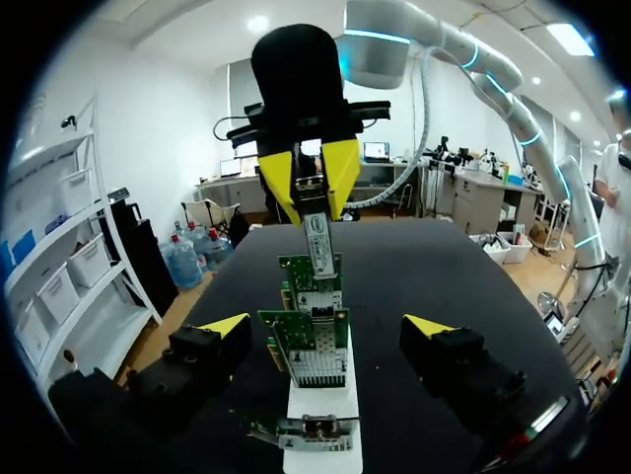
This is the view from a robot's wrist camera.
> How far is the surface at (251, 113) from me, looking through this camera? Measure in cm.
16.3 centimetres
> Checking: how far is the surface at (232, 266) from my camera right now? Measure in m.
0.473 metres
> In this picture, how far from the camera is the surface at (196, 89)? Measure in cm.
188.0 centimetres
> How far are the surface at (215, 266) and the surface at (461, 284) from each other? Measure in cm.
159.0 centimetres
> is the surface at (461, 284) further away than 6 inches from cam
Yes
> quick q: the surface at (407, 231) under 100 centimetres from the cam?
Yes
